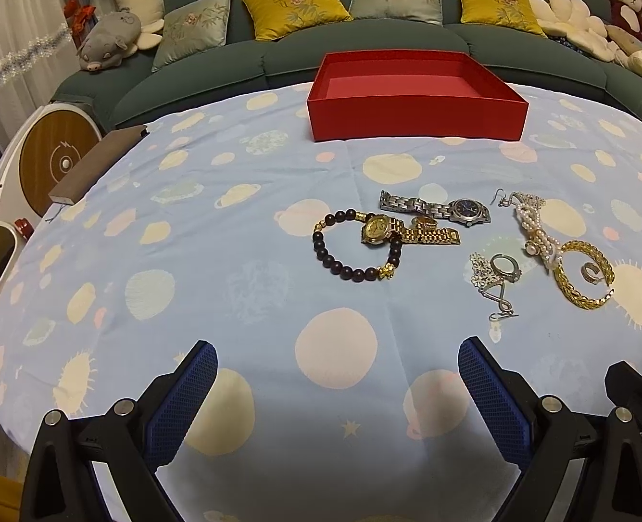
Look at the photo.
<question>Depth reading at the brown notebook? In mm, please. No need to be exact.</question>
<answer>409 millimetres</answer>
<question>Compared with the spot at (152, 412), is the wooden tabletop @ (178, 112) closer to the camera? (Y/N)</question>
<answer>Can't see any wooden tabletop</answer>
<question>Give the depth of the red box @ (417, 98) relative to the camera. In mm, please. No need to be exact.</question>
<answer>251 millimetres</answer>
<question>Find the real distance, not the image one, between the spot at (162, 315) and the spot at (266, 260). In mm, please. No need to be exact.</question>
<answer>88 millimetres</answer>
